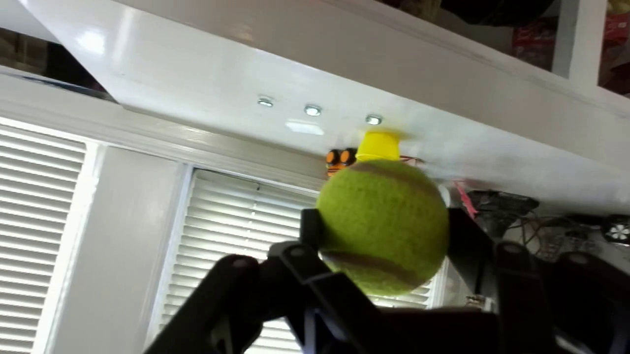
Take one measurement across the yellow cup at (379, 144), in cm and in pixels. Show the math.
Real size: about 5.3 cm
Edges: (359, 146), (398, 144)
Size in the image = sqrt((398 - 359)^2 + (146 - 144)^2) = 39 px
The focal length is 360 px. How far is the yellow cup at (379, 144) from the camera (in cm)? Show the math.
Depth = focal length * real size / size in the image = 360 * 5.3 / 39 = 48.9 cm
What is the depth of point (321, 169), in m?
0.765
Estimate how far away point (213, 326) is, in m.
0.088
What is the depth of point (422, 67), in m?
0.354
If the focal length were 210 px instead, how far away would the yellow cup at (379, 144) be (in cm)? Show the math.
Depth = focal length * real size / size in the image = 210 * 5.3 / 39 = 28.5 cm
